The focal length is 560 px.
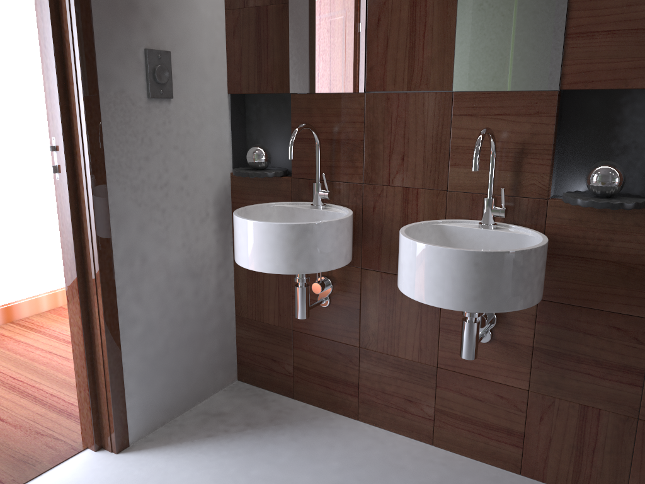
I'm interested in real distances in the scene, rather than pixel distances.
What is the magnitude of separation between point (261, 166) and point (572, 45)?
1.16 metres

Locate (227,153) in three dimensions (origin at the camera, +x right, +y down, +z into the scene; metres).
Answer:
(-0.39, -0.37, 2.31)

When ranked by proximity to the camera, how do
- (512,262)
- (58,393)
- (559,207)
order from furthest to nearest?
(58,393) > (559,207) > (512,262)

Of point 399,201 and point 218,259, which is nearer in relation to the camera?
point 399,201

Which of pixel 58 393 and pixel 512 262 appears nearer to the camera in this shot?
pixel 512 262

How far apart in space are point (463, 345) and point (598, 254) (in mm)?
478

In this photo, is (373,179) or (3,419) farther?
(3,419)

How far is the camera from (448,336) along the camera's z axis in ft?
6.41

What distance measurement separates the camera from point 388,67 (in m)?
1.87

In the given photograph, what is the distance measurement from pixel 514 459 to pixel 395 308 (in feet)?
2.13

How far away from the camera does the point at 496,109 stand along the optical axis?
172 centimetres

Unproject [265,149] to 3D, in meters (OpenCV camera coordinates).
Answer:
(-0.22, -0.37, 2.19)

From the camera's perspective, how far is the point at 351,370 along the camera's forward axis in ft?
7.24

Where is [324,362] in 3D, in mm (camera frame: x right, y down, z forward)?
(6, 491, 2272)

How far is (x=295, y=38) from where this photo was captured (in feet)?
6.70

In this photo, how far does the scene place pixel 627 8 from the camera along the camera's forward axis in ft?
4.87

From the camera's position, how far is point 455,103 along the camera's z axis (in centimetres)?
178

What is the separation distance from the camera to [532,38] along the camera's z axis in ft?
5.31

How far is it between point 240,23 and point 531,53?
1110 mm

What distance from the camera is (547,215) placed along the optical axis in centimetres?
170

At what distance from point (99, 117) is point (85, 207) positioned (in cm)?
29

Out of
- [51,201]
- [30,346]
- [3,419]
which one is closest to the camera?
[3,419]

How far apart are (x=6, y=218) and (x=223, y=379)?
5.51 ft
